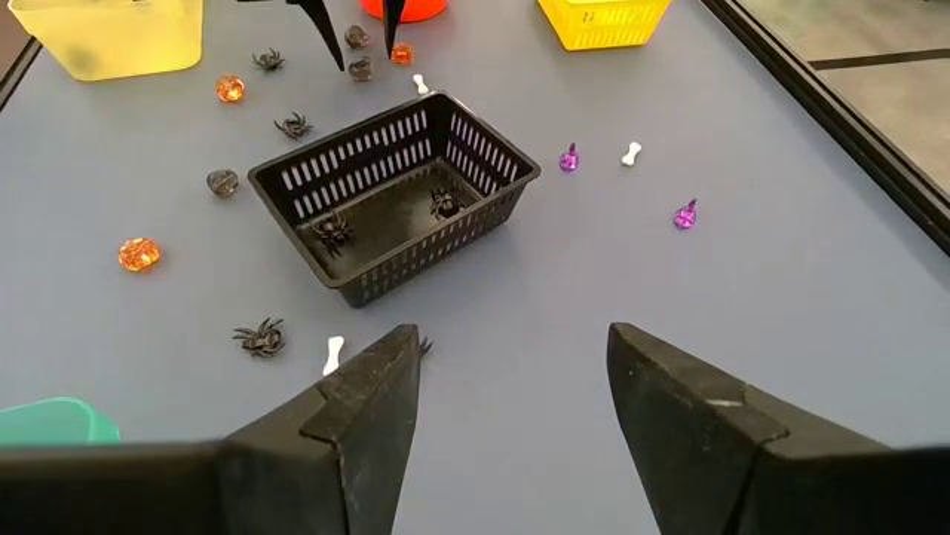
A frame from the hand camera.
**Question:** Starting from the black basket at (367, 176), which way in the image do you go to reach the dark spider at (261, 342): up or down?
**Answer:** down

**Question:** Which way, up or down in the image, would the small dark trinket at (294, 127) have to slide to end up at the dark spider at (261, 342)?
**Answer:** down

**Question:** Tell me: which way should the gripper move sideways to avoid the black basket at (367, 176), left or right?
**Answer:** right

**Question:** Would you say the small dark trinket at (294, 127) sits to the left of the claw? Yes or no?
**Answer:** yes

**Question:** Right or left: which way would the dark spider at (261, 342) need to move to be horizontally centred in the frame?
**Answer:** right

